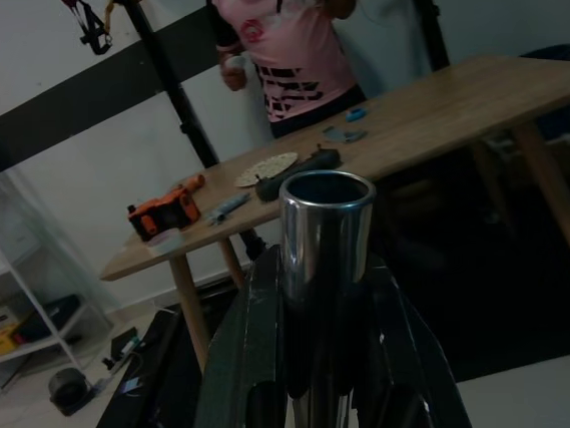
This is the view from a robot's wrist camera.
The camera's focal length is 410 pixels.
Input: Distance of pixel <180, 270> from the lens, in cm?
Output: It's roughly 98.1 cm from the lens.
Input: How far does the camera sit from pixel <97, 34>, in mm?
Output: 1190 mm, roughly.
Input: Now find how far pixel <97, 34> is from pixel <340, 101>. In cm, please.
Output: approx 75.6 cm
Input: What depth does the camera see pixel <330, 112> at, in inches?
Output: Pixel <330, 112> sits about 50.7 in away.
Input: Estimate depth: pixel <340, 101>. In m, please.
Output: Depth: 1.280 m.
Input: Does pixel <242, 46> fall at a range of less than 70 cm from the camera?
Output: No
